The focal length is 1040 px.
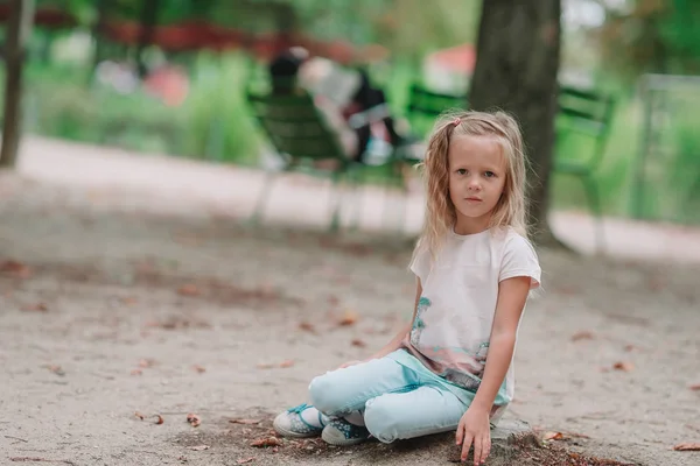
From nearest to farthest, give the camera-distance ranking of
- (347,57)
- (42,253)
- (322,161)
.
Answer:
(42,253)
(322,161)
(347,57)

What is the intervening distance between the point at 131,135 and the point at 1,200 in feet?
35.7

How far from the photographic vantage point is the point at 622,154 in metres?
15.1

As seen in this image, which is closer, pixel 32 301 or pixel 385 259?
pixel 32 301

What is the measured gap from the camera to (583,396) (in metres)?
3.75

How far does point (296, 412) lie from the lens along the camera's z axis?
3.01 m

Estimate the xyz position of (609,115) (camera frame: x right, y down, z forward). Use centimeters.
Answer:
(210, -95, 841)

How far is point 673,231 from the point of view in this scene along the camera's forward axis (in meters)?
13.1

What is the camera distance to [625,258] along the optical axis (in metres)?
8.77

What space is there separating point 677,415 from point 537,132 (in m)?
4.18

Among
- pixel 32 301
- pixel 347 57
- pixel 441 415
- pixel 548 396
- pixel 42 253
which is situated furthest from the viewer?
pixel 347 57

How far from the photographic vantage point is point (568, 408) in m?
3.55

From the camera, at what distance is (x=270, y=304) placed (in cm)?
535

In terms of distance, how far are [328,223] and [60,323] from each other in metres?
5.48

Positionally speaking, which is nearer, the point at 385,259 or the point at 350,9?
the point at 385,259

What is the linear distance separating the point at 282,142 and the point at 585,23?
564 inches

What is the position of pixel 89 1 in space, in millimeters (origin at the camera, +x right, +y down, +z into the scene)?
(-6376, -5662, 25453)

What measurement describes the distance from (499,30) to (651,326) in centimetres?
281

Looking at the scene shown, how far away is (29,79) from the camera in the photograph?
67.9 ft

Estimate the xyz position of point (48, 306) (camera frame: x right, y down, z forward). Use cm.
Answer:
(-138, 34, 477)

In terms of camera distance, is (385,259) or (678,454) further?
(385,259)

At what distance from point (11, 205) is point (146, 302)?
157 inches

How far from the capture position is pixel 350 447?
113 inches
